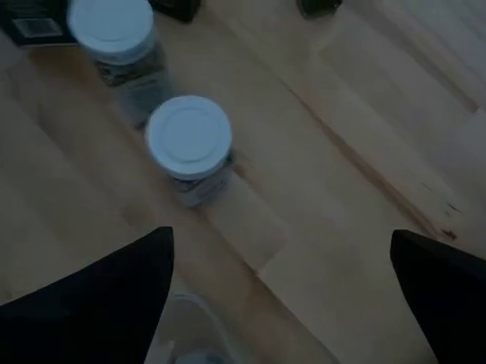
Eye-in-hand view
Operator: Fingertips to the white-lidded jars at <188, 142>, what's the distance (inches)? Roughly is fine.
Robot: 4 inches
